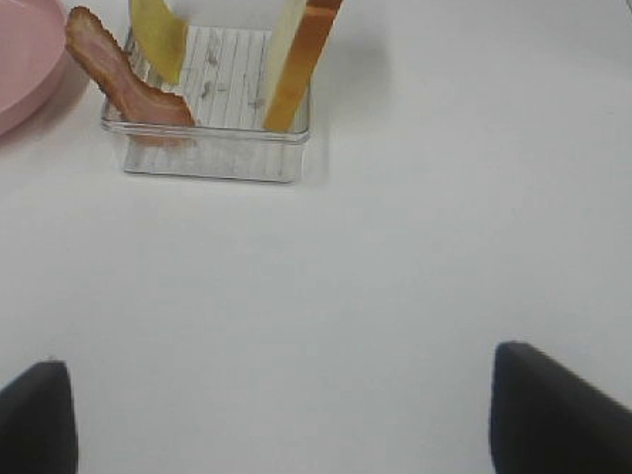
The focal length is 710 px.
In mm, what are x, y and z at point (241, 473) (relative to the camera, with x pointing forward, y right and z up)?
(351, -37, -115)

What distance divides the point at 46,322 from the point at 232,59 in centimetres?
26.0

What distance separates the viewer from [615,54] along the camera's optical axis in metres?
0.583

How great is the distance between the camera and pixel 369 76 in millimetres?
549

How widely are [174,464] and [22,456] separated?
27.0cm

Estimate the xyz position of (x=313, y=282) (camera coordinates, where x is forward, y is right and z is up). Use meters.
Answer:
(0.425, -0.001, -0.027)

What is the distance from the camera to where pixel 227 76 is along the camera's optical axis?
539 millimetres

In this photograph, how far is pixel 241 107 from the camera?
518 millimetres

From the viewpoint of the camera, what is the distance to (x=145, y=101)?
1.470 feet

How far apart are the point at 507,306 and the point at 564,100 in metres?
0.201

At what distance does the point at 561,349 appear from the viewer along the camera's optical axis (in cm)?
40.9

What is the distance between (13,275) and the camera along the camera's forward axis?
1.353ft

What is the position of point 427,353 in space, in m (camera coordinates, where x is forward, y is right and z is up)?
(0.400, 0.061, -0.064)

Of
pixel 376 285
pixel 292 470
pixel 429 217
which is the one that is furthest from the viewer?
pixel 429 217

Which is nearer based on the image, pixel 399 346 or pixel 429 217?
pixel 399 346

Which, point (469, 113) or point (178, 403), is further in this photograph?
point (469, 113)

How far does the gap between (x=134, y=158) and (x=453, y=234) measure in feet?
0.696

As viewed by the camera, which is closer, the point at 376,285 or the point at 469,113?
the point at 376,285

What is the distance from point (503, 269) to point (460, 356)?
0.070 metres

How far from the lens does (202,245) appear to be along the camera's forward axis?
437mm

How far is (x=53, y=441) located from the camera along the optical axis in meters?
0.106

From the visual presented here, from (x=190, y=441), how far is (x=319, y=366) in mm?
79

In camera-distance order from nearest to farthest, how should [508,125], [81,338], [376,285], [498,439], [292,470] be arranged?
1. [498,439]
2. [292,470]
3. [81,338]
4. [376,285]
5. [508,125]
